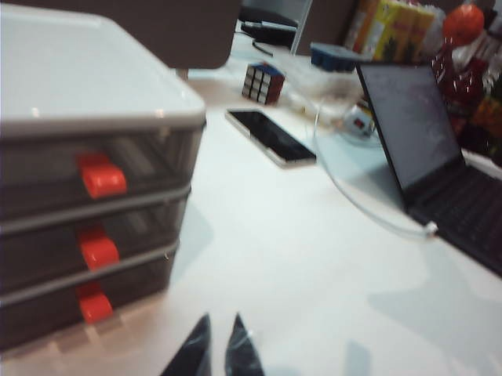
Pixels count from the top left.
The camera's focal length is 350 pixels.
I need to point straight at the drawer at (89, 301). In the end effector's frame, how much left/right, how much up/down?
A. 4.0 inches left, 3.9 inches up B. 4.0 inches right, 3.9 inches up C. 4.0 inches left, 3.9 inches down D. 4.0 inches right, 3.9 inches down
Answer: C. 4.0 inches left, 3.9 inches down
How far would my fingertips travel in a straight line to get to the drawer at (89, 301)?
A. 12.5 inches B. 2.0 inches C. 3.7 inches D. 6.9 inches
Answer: D. 6.9 inches
